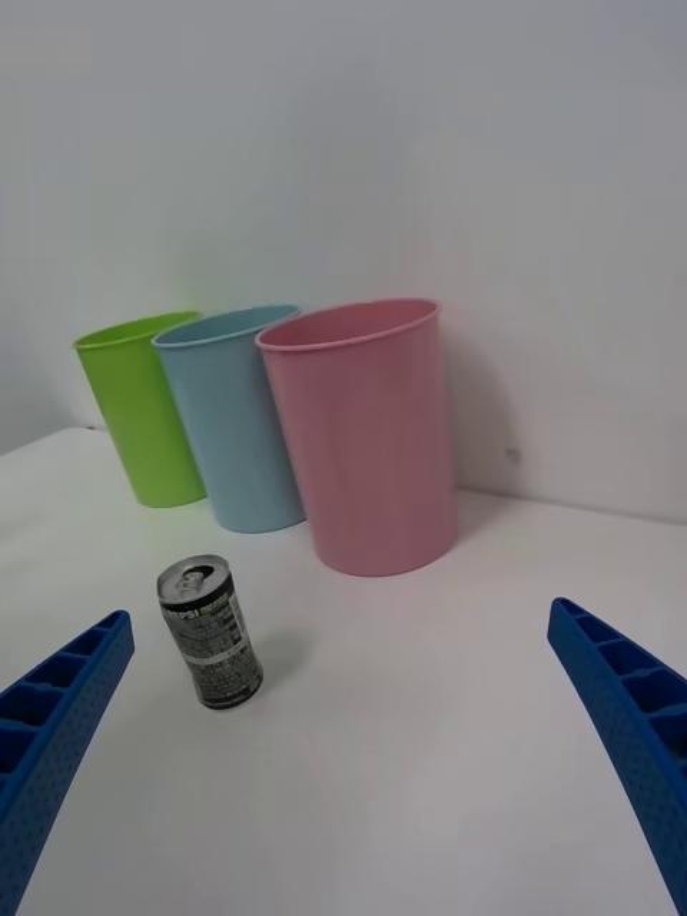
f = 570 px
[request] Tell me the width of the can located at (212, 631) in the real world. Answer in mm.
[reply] 49 mm
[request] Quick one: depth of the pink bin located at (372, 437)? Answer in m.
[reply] 0.462 m
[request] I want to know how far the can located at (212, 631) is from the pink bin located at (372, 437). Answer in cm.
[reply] 19.5 cm
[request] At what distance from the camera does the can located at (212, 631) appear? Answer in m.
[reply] 0.380 m
